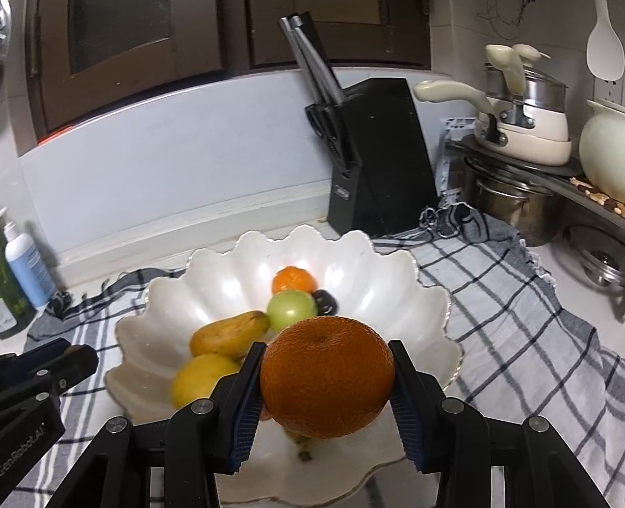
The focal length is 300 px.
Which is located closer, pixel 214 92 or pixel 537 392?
pixel 537 392

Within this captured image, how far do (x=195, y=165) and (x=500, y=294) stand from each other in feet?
1.497

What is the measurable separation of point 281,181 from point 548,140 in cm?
42.4

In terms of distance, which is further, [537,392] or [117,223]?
[117,223]

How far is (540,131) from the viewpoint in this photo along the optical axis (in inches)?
12.44

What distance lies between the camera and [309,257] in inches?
13.25

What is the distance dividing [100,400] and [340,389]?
0.969 ft

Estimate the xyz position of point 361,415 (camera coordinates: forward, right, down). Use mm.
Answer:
(85, 15, 51)

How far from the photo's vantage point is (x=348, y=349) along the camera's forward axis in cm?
9.2

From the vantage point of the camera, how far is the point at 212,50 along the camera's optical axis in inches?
13.87

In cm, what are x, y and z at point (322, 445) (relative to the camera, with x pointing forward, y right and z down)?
(18.9, 0.6, 13.9)

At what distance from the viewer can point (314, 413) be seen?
83mm

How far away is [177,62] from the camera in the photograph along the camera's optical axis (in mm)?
350

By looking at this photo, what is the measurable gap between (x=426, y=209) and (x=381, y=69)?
0.872ft

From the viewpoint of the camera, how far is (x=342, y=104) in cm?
32.9

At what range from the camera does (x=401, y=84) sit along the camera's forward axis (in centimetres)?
33.6

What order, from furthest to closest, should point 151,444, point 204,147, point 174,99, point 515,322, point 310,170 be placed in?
point 310,170
point 204,147
point 174,99
point 515,322
point 151,444

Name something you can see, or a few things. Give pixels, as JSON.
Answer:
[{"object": "cream kettle", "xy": [624, 160]}]
